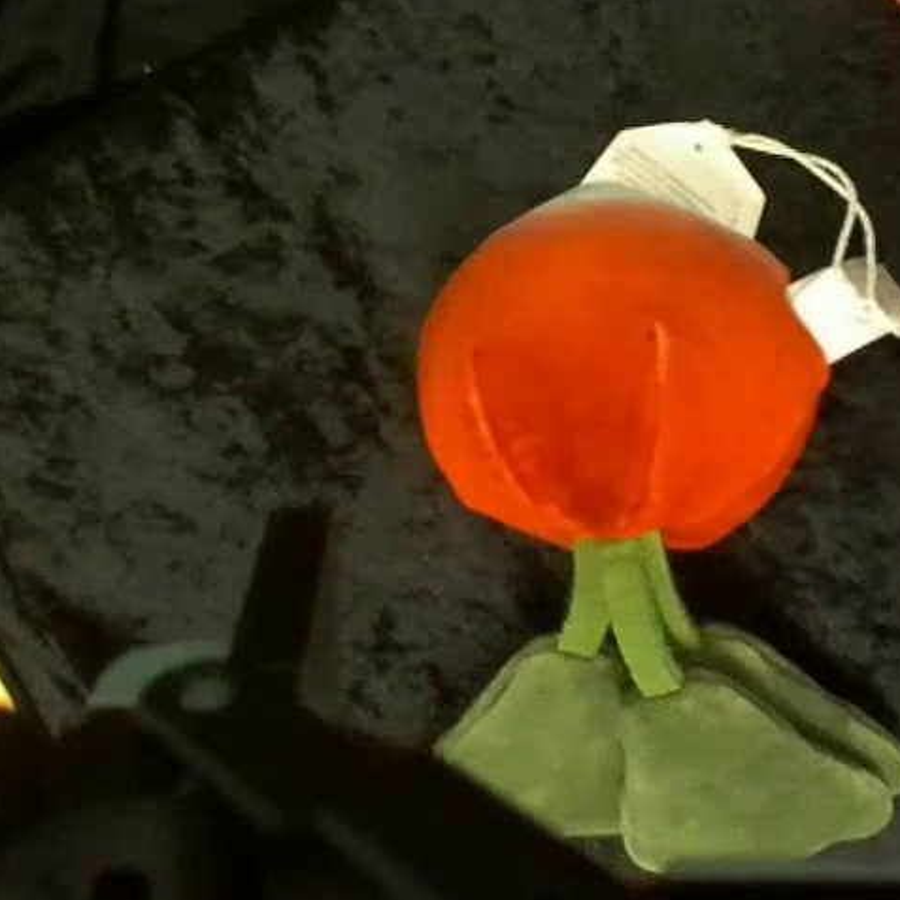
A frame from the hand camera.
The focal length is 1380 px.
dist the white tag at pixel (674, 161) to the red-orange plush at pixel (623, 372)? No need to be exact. 7 centimetres
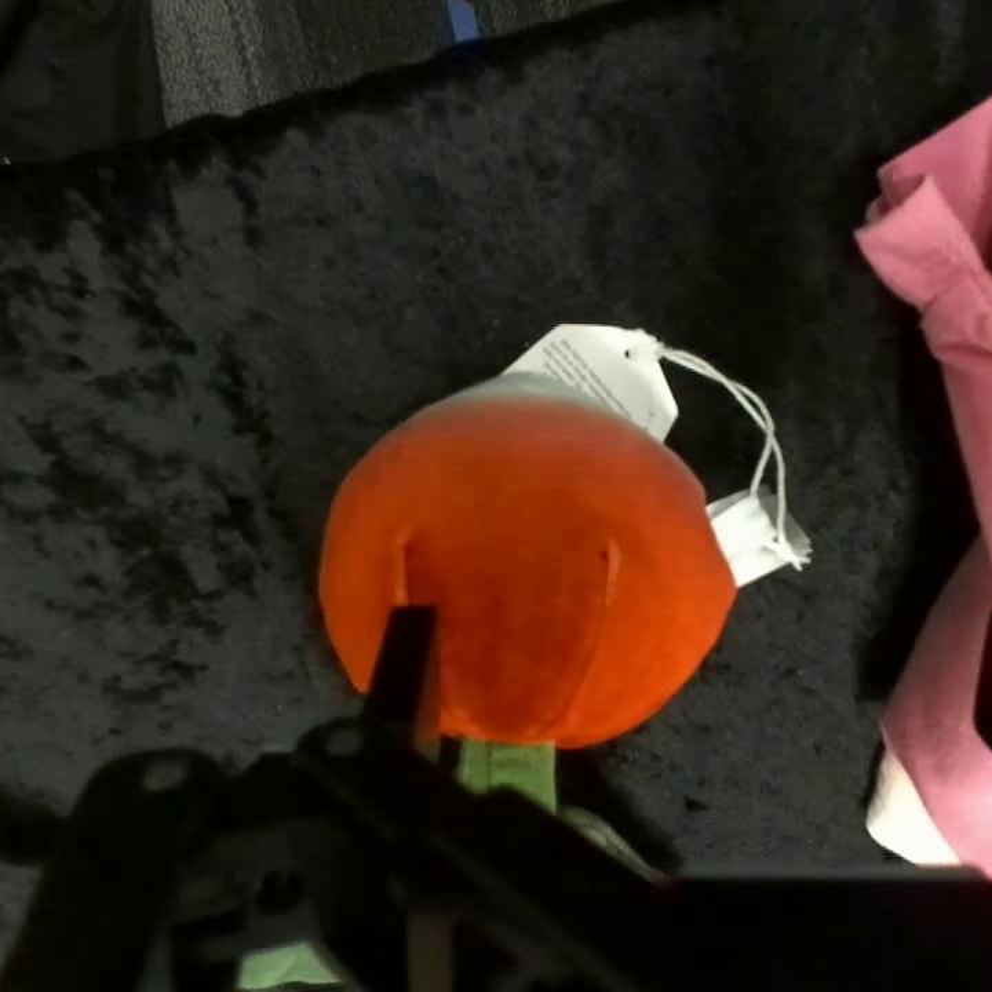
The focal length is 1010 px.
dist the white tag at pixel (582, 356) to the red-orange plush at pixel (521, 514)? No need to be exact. 6 centimetres
